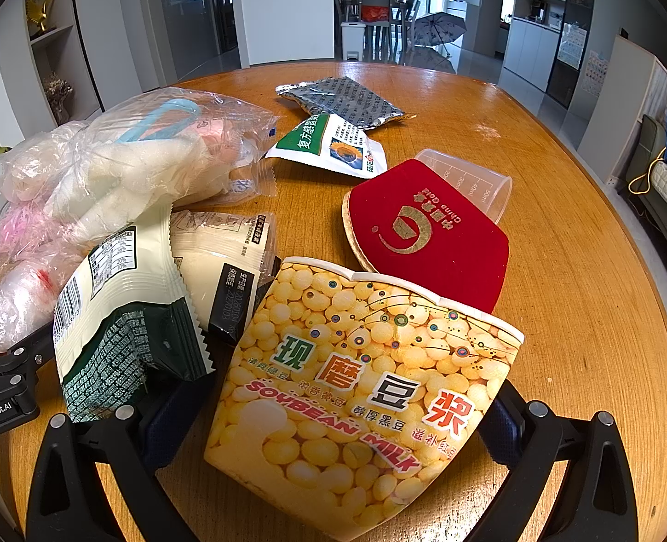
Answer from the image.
| pixel x=451, y=390 or pixel x=493, y=182 farther away | pixel x=493, y=182 |
| pixel x=298, y=225 vs pixel x=198, y=73 nearer camera | pixel x=298, y=225 |
| sensor-to-pixel x=355, y=199 distance | 13.4 centimetres |
| lens-to-pixel x=234, y=238 distance | 12.2 centimetres |
| viewer distance to pixel x=226, y=42 | 270.5 centimetres |
